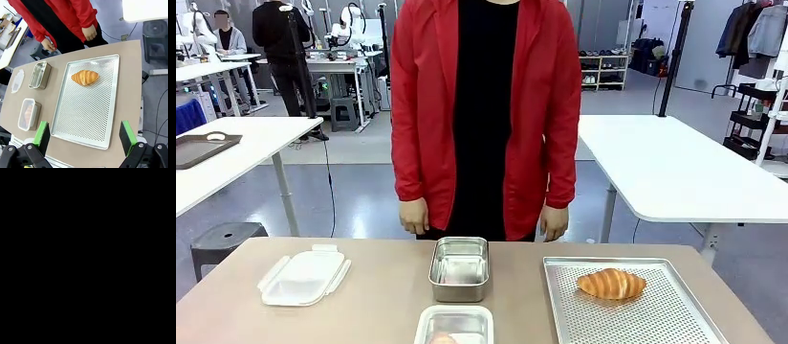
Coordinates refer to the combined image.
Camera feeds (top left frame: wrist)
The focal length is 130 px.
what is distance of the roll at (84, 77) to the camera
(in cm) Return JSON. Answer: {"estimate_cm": 56.3}
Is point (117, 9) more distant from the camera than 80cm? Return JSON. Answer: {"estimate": true}
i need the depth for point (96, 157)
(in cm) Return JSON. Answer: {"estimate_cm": 43.6}
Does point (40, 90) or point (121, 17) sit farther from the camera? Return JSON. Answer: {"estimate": "point (121, 17)"}
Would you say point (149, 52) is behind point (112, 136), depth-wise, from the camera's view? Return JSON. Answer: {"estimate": true}
